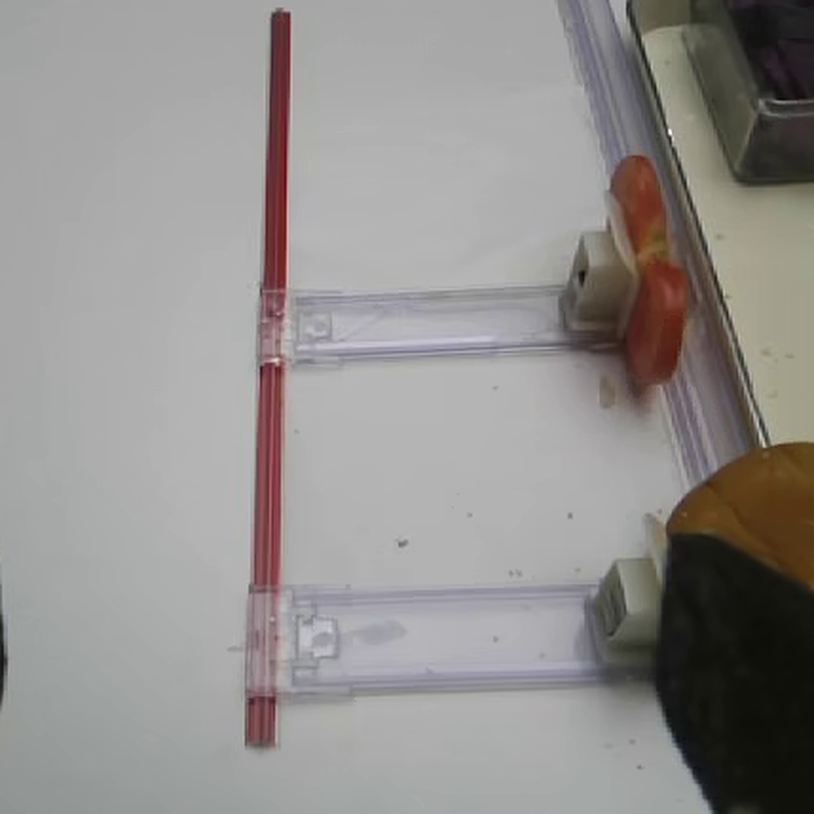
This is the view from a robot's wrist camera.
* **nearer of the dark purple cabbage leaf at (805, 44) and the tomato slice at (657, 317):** the tomato slice
